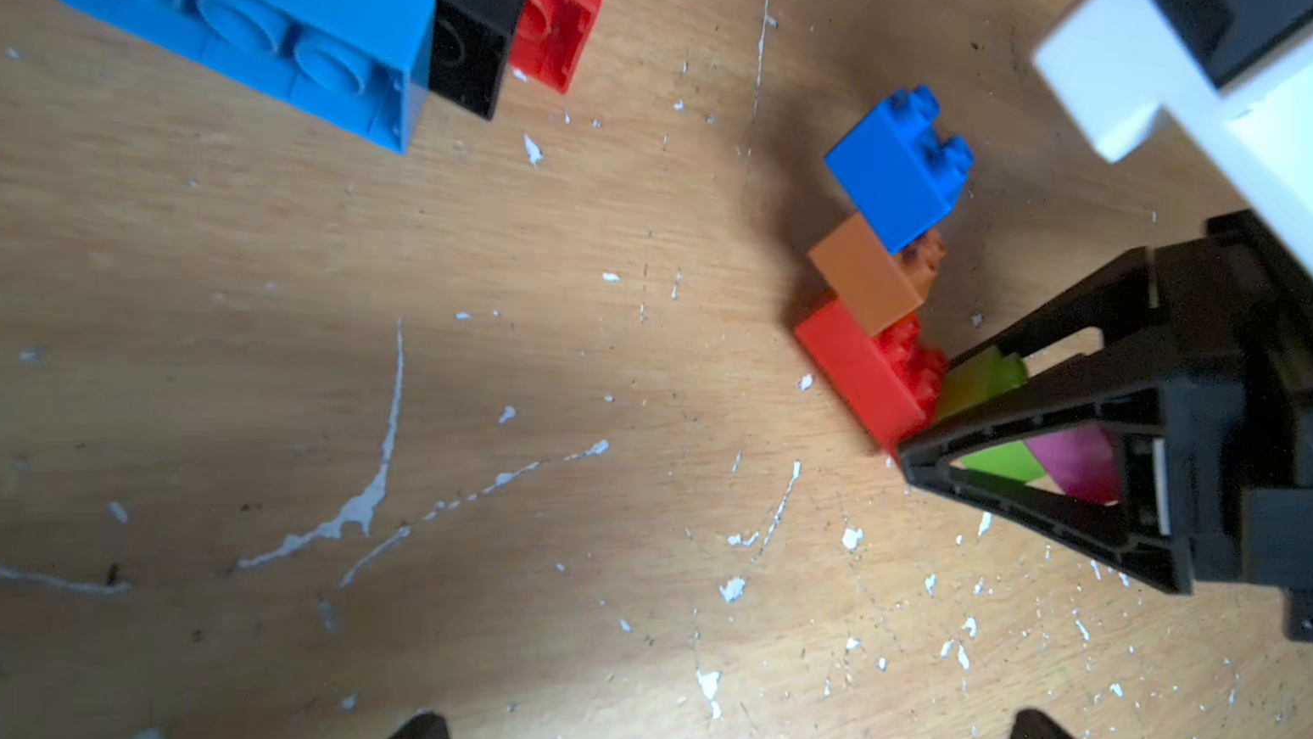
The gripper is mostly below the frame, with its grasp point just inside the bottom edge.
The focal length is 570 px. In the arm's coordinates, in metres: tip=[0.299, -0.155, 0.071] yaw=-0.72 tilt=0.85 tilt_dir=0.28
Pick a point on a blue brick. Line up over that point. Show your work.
Blue brick: at (903, 173)
Spot straight below the gripper: (587, 671)
Error right in the picture: about 0.057 m
Error up in the picture: about 0.118 m
Picture right, in the arm's axes = (cos(yaw), sin(yaw)) = (cos(-0.72), sin(-0.72)) = (0.752, -0.659)
Picture up, in the arm's axes = (-sin(yaw), cos(yaw)) = (0.659, 0.752)
Move = error right * picture right + error up * picture up = 0.057 * (0.752, -0.659) + 0.118 * (0.659, 0.752) = (0.121, 0.051) m
Target = tip + move = (0.299, -0.155) + (0.121, 0.051) = (0.420, -0.104) m
Length of the move = sqrt(0.121^2 + 0.051^2) = 0.131 m
Lined up to begin with (within 0.02 m)? 0.131 >= 0.02, so no
